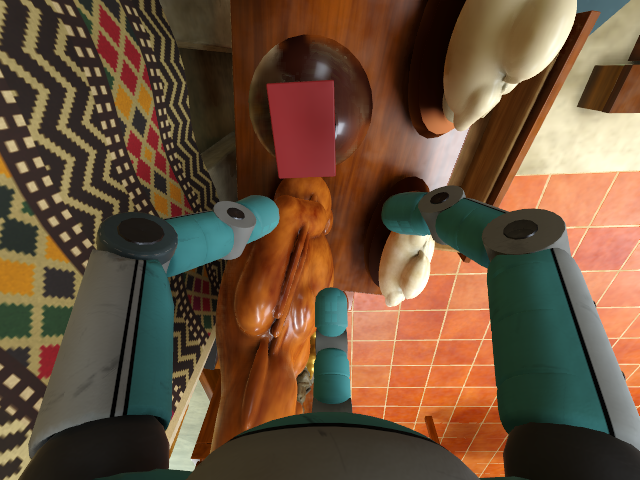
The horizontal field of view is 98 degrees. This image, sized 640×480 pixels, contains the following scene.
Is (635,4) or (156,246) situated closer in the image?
(156,246)

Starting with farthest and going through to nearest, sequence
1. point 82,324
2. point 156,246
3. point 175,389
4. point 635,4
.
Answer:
point 635,4 > point 175,389 > point 156,246 > point 82,324

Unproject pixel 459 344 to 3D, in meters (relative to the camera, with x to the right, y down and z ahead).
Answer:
(1.013, 0.759, 2.010)

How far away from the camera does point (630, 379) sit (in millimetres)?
2185

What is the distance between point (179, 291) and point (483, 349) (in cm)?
228.9

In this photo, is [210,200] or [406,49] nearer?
[406,49]

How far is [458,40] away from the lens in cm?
27.9

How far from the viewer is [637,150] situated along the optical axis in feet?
4.119

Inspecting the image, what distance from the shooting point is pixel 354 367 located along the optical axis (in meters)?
2.192

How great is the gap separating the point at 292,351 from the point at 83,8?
0.358m

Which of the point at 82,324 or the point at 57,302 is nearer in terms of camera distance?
the point at 82,324

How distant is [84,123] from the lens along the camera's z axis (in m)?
0.231

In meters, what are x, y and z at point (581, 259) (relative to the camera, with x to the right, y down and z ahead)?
(1.495, 0.111, 1.582)

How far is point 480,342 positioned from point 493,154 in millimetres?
1844

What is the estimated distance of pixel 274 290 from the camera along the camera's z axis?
0.857 ft

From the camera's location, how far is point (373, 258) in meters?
0.509

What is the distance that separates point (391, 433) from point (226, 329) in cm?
27.3

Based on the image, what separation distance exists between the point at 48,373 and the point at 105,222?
19.1 centimetres

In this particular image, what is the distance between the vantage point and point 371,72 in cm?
39.5

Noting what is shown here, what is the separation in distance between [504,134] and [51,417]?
0.719 metres

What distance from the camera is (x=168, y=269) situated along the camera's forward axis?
9.8cm

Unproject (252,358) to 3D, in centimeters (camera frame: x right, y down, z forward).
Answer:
(-6.3, 11.0, 25.7)

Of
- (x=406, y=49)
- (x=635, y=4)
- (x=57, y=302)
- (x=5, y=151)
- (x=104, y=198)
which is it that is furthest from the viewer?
(x=635, y=4)
